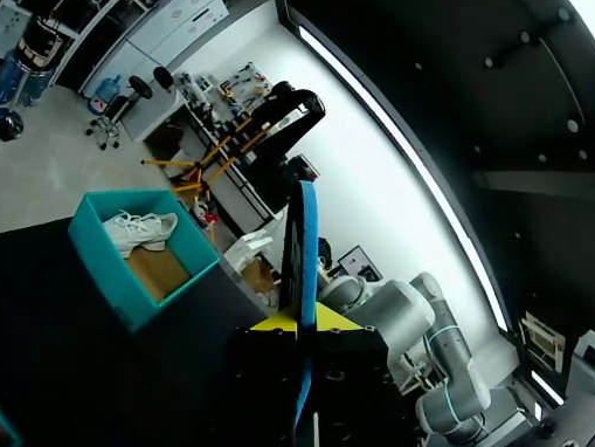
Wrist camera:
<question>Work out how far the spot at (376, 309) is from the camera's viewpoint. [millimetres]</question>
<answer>306</answer>
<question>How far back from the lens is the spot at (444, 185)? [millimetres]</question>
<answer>2678</answer>
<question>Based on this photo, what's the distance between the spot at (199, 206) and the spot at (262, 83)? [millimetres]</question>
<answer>1976</answer>
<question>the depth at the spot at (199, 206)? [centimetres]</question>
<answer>224.1</answer>
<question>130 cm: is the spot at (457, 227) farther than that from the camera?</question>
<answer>Yes.</answer>
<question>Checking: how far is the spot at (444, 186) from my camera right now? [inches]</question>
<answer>105.5</answer>
